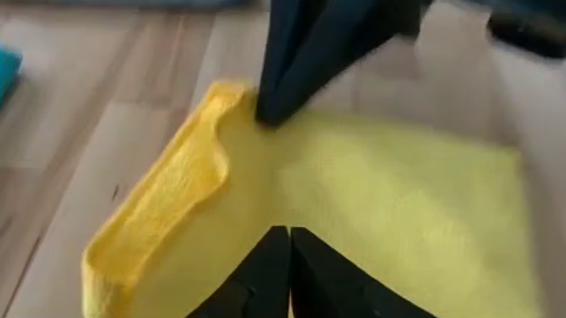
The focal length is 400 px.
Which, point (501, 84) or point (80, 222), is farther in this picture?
point (501, 84)

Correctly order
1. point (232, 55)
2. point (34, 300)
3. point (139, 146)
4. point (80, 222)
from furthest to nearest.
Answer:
point (232, 55) → point (139, 146) → point (80, 222) → point (34, 300)

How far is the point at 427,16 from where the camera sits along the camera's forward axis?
0.29 meters

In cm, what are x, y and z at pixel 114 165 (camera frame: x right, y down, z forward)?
(-8.0, 0.3, 18.3)

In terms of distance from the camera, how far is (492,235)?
0.17 m

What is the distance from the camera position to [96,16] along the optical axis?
0.854ft

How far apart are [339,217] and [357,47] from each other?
70 mm

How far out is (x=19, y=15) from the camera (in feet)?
0.84

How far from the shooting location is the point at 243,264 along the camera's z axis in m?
0.08

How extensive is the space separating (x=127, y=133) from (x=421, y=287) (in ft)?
0.50

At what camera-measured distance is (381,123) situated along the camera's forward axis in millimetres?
214

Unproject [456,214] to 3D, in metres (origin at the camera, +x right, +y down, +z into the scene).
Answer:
(0.076, 0.024, 0.178)

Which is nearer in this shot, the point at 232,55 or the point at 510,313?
the point at 510,313

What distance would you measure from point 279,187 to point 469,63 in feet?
0.52

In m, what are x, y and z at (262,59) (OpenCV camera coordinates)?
(-0.013, -0.060, 0.243)

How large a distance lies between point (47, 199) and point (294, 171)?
11.0 cm

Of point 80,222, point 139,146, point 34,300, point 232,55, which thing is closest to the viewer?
point 34,300

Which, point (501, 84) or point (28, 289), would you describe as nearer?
point (28, 289)

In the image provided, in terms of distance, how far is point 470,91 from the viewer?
0.24m

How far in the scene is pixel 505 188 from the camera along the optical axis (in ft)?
0.63

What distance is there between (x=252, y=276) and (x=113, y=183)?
12.7cm

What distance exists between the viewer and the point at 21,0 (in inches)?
10.48

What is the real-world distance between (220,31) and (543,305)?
0.22 m
